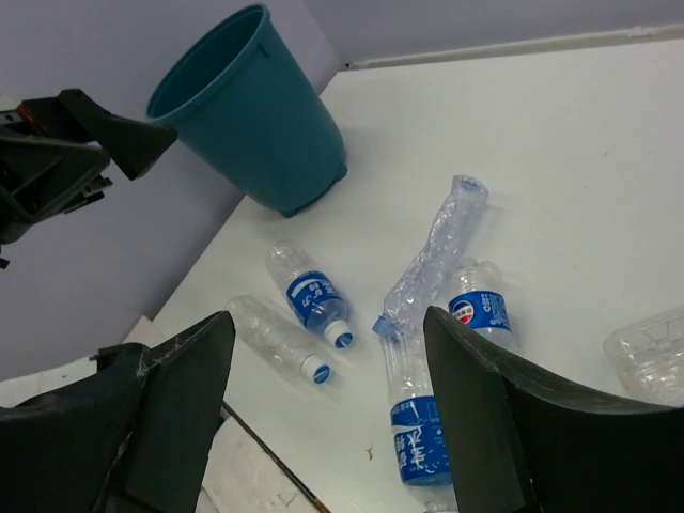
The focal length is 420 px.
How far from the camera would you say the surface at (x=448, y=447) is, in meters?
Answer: 0.117 meters
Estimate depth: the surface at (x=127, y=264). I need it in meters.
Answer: 0.821 meters
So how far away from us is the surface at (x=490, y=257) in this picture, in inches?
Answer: 19.7 inches
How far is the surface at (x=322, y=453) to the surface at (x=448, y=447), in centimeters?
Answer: 41.0 centimeters
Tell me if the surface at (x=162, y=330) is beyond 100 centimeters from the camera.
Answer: No
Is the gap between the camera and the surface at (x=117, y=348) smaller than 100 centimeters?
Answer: Yes
